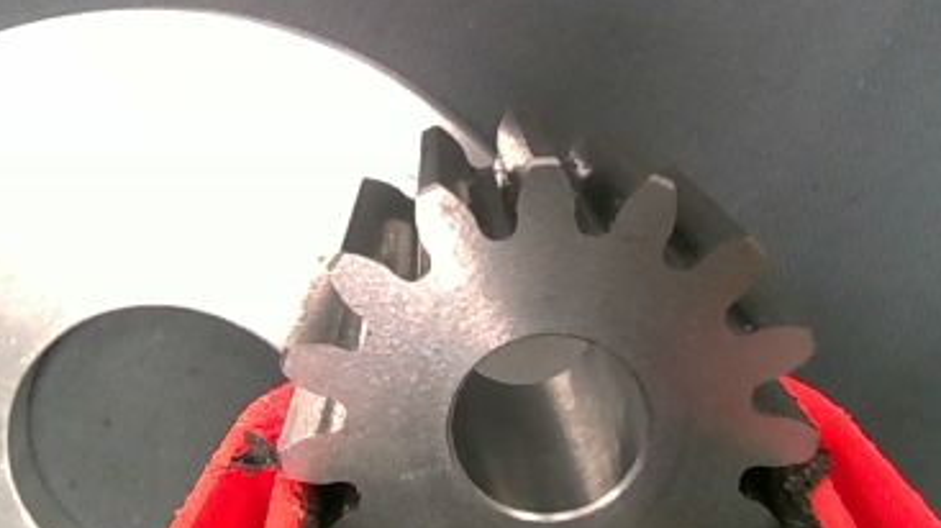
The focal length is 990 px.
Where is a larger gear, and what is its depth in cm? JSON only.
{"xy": [501, 470], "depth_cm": 8.2}
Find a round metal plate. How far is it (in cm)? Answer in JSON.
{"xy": [80, 165], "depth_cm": 14.4}
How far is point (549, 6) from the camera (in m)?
0.148
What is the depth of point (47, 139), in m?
0.143
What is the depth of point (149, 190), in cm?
14.5
